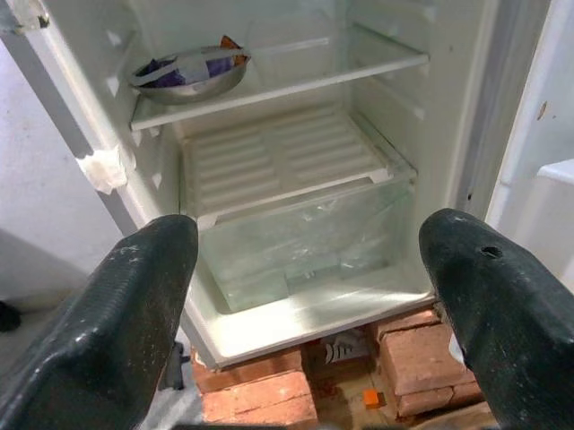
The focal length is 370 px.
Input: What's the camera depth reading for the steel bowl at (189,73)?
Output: 466 millimetres.
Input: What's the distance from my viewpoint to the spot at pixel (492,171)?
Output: 382 millimetres.
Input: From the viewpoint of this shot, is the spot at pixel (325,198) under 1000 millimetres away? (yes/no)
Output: Yes.
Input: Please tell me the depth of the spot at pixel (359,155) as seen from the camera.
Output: 607 millimetres.
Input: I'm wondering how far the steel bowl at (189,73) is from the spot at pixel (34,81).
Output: 192 millimetres.
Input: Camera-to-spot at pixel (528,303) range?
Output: 61 millimetres.
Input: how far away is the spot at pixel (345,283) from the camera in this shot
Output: 729 millimetres.
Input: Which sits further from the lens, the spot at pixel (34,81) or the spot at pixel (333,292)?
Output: The spot at pixel (333,292).
